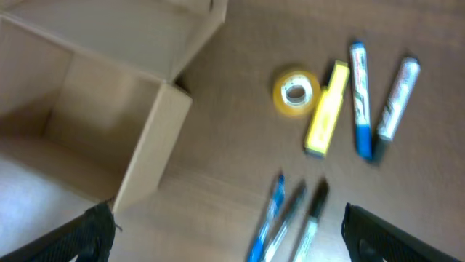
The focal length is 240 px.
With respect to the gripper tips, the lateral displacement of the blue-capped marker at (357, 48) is 15.5cm right.
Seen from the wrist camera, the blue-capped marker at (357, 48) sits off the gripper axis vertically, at 4.3cm up.
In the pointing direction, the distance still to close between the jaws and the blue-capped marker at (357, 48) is 23.2cm.
